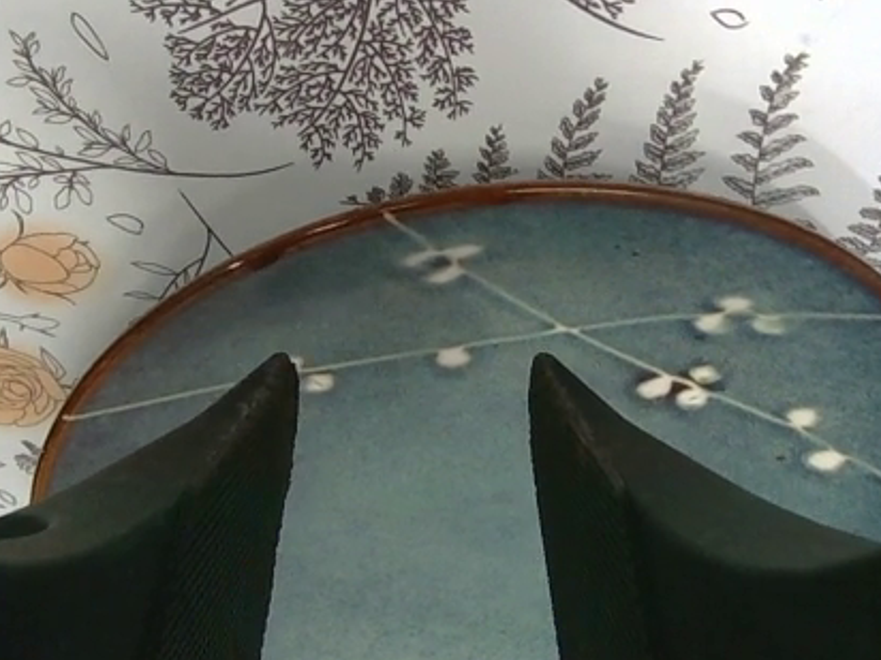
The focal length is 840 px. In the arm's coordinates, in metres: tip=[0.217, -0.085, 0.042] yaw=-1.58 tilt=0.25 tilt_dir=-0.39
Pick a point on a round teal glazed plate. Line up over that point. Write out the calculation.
Round teal glazed plate: pixel (743, 338)
Where the gripper would land: (399, 283)
Error right in the picture ≈ 0.074 m
Error up in the picture ≈ -0.016 m
Picture right, in the arm's axes = (cos(yaw), sin(yaw)) = (cos(-1.58), sin(-1.58)) = (-0.009, -1.000)
Picture up, in the arm's axes = (-sin(yaw), cos(yaw)) = (1.000, -0.009)
Move = error right · picture right + error up · picture up = 0.074 · (-0.009, -1.000) + (-0.016) · (1.000, -0.009) = (-0.017, -0.074) m
New position = tip + move = (0.217, -0.085) + (-0.017, -0.074) = (0.200, -0.159) m
Length of the move = √((-0.017)² + (-0.074)²) = 0.076 m
Lined up before the move (within 0.02 m)? 0.076 ≥ 0.02, so no
